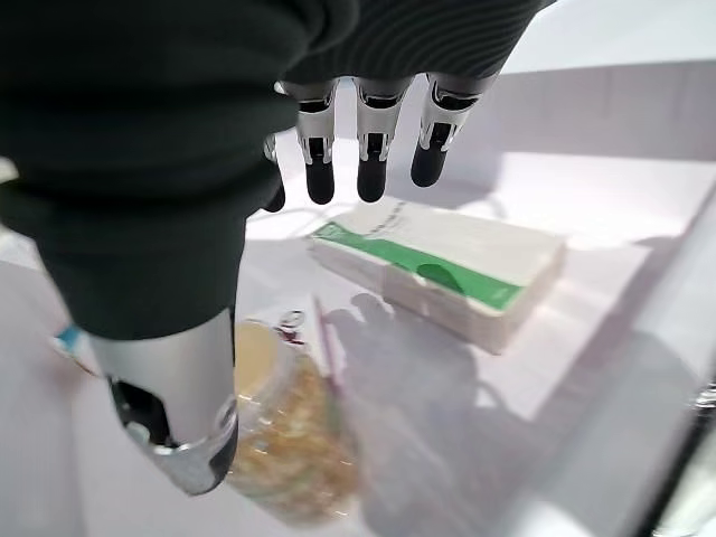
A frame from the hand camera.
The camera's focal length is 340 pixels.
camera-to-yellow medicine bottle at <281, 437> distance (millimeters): 138
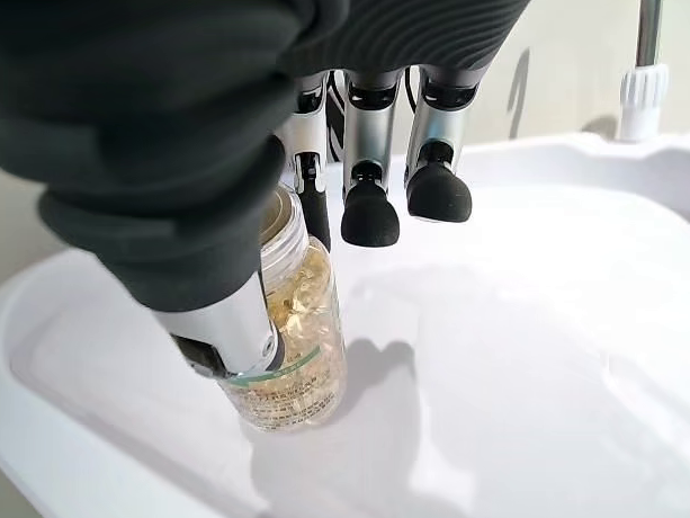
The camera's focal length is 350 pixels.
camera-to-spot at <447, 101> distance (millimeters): 116
